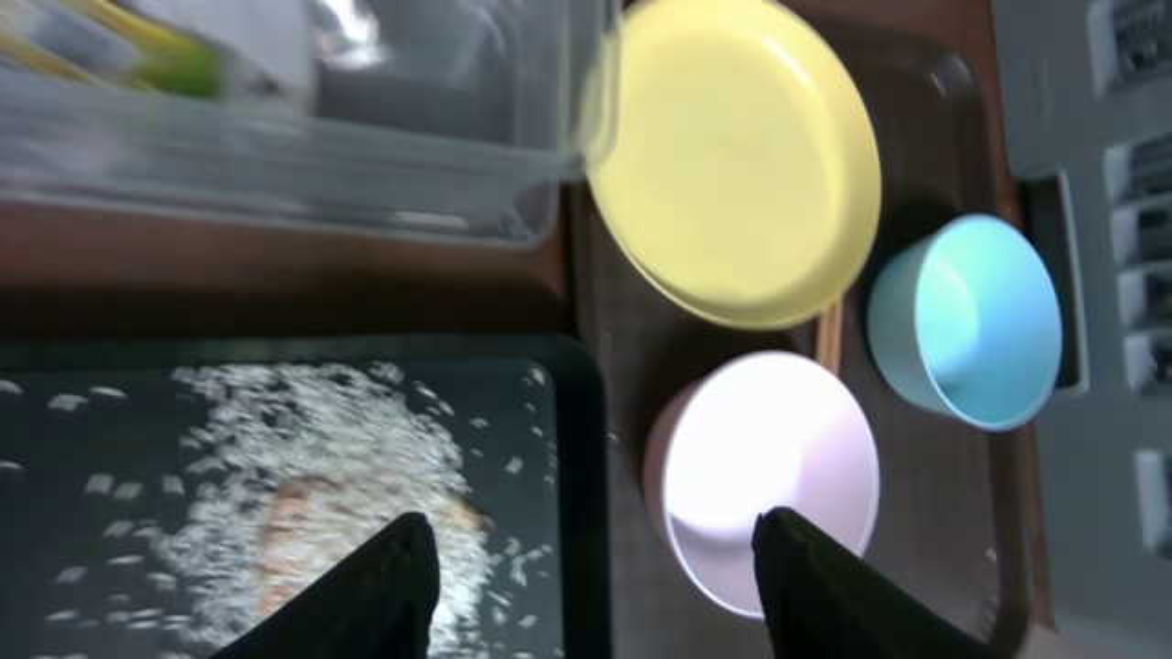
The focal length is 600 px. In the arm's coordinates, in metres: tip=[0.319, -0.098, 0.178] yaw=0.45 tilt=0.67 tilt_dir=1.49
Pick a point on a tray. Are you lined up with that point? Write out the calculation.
Tray: at (945, 550)
Spot straight below the gripper: (431, 447)
Error right in the image ≈ 0.314 m
Error up in the image ≈ -0.070 m
Image right, in the arm's axes = (cos(yaw), sin(yaw)) = (cos(0.45), sin(0.45)) = (0.900, 0.435)
Image up, in the arm's axes = (-sin(yaw), cos(yaw)) = (-0.435, 0.900)
Move = error right × image right + error up × image up = 0.314 × (0.900, 0.435) + (-0.070) × (-0.435, 0.900) = (0.313, 0.074) m
New position = tip + move = (0.319, -0.098) + (0.313, 0.074) = (0.632, -0.024) m
Length of the move = √(0.313² + 0.074²) = 0.322 m
Lined up (within 0.02 m)? 0.322 ≥ 0.02, so no
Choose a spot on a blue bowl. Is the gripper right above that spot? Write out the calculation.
Blue bowl: at (962, 308)
Spot straight below the gripper: (431, 447)
Error right in the image ≈ 0.328 m
Error up in the image ≈ 0.084 m
Image right, in the arm's axes = (cos(yaw), sin(yaw)) = (cos(0.45), sin(0.45)) = (0.900, 0.435)
Image up, in the arm's axes = (-sin(yaw), cos(yaw)) = (-0.435, 0.900)
Move = error right × image right + error up × image up = 0.328 × (0.900, 0.435) + 0.084 × (-0.435, 0.900) = (0.259, 0.218) m
New position = tip + move = (0.319, -0.098) + (0.259, 0.218) = (0.578, 0.120) m
Length of the move = √(0.259² + 0.218²) = 0.339 m
Lined up (within 0.02 m)? 0.339 ≥ 0.02, so no
